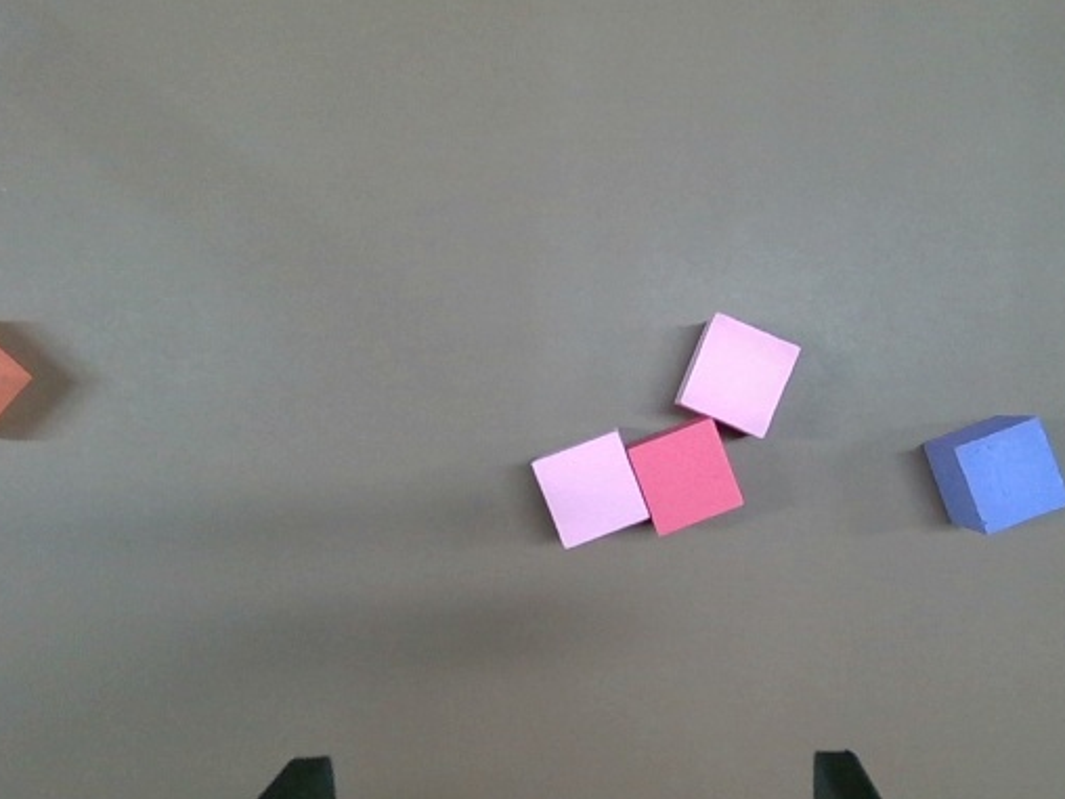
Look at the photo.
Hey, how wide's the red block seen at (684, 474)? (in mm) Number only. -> 59
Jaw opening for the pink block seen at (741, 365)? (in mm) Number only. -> 60
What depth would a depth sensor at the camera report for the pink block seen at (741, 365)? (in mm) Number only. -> 513
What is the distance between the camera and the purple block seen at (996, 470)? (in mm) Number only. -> 518
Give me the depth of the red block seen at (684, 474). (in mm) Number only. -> 519
